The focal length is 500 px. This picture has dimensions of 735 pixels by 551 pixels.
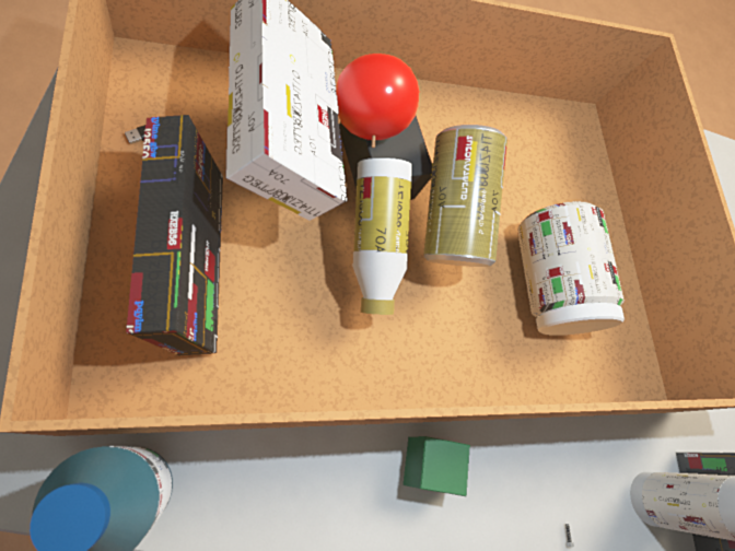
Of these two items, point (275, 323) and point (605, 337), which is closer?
point (275, 323)

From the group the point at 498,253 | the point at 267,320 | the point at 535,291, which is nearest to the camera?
the point at 267,320

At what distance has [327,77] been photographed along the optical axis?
432 millimetres

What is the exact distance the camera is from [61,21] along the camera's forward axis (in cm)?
120.8

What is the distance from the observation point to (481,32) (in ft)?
1.772

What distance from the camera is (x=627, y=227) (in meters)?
0.617

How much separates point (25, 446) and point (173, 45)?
0.410 meters

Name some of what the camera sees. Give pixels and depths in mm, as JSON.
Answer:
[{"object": "bottle", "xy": [381, 231], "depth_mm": 425}, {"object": "box", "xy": [283, 108], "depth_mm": 360}, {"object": "can", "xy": [465, 196], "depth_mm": 442}]

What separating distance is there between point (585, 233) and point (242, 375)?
1.142 feet

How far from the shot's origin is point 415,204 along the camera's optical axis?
21.41 inches

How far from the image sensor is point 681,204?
0.549 metres

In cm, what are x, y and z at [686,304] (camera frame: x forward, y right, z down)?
(53.9, 33.2, 3.0)

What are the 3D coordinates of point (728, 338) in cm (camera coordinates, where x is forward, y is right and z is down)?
(49.6, 34.4, 6.0)

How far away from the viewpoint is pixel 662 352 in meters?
0.565

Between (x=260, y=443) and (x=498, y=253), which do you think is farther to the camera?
(x=498, y=253)

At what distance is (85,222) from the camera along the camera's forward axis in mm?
420

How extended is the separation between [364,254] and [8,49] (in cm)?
122.9

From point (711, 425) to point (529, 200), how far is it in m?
0.315
